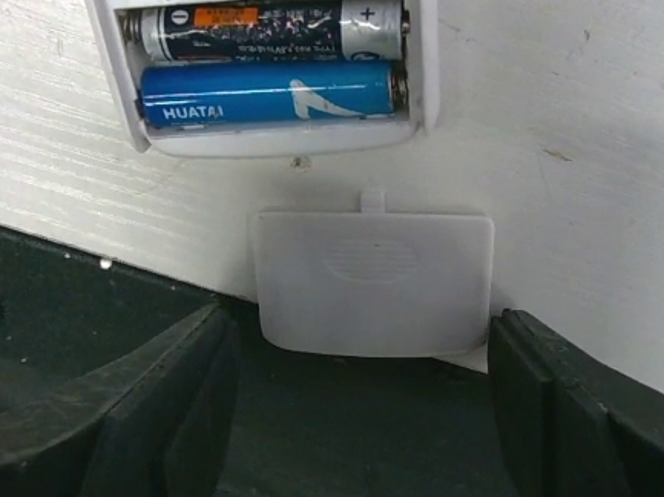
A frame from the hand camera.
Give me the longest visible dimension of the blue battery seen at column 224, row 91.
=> 4.4 centimeters
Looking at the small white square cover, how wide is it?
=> 5.0 centimeters
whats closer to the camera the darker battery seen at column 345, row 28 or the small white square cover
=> the darker battery
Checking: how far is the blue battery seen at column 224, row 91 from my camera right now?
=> 10.9 centimeters
